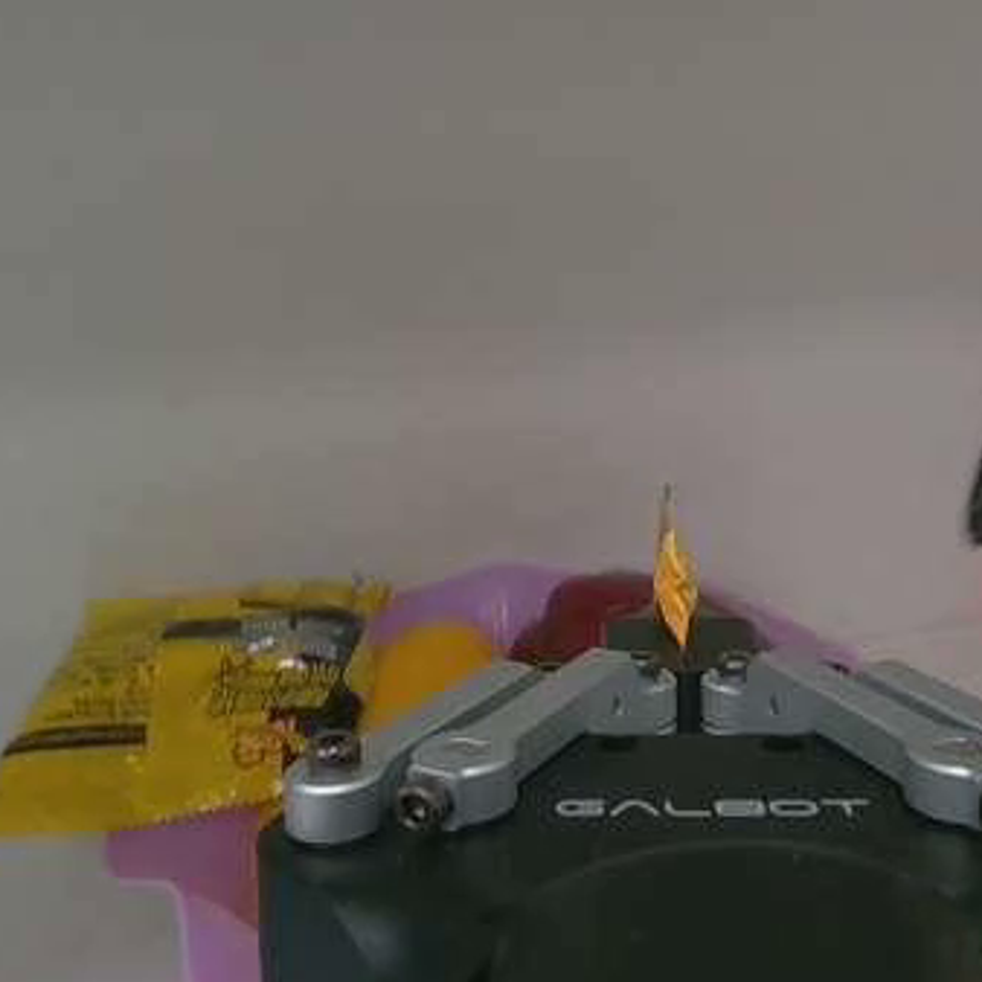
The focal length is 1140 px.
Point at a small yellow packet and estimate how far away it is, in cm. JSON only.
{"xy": [175, 713], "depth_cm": 29.5}
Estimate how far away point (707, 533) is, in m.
0.443
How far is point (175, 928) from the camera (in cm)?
32.1
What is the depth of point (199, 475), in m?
0.375
